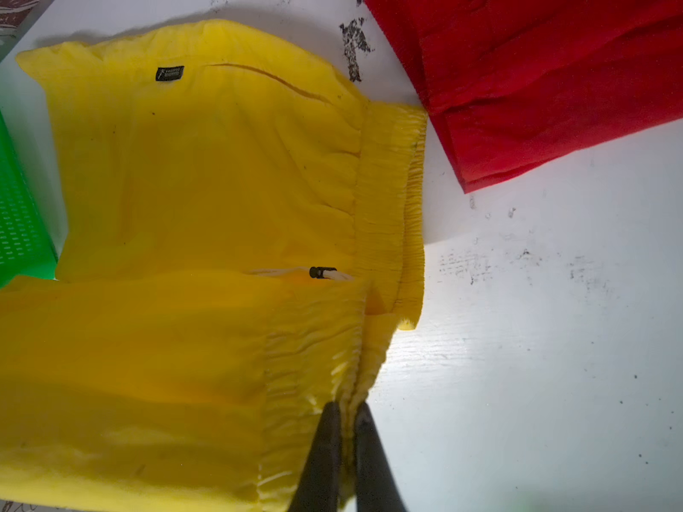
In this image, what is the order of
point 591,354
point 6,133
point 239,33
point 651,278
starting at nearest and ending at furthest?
point 651,278 → point 591,354 → point 239,33 → point 6,133

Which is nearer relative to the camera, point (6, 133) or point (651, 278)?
point (651, 278)

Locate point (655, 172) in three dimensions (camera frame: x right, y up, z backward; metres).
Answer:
(0.222, 0.055, -0.197)

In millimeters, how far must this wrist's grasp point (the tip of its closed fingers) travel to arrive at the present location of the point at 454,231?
200

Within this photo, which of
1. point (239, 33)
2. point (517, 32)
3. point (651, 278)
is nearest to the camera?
point (517, 32)

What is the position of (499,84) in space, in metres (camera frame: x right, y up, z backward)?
(0.109, 0.111, -0.194)

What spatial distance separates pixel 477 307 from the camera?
0.858ft

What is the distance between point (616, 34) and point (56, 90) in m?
0.584

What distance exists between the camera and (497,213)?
239 mm

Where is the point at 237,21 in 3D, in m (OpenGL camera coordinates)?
(-0.102, 0.218, -0.283)

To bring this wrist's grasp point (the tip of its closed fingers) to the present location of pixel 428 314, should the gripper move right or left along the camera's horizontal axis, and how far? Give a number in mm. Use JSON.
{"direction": "right", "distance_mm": 84}

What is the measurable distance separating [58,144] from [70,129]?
0.039 metres

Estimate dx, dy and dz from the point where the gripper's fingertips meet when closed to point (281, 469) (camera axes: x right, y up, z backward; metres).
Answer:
(-0.023, -0.026, -0.015)

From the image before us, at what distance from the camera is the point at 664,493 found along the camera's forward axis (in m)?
0.240

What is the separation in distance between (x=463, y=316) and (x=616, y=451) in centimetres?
16.5

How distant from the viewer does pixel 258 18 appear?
27.5 centimetres

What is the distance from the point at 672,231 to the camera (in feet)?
0.659

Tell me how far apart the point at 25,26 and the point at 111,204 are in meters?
0.290

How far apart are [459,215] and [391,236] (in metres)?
0.065

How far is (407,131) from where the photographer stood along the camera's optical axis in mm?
224

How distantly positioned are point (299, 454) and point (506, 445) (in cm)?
26.8

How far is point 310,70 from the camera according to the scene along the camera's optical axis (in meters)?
0.241

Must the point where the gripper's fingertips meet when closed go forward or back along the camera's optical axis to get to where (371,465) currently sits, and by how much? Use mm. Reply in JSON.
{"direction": "back", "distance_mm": 28}

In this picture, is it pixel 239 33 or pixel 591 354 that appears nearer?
pixel 591 354

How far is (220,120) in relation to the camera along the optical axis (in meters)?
0.297

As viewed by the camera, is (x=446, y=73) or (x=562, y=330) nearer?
(x=446, y=73)

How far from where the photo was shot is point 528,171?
0.224m
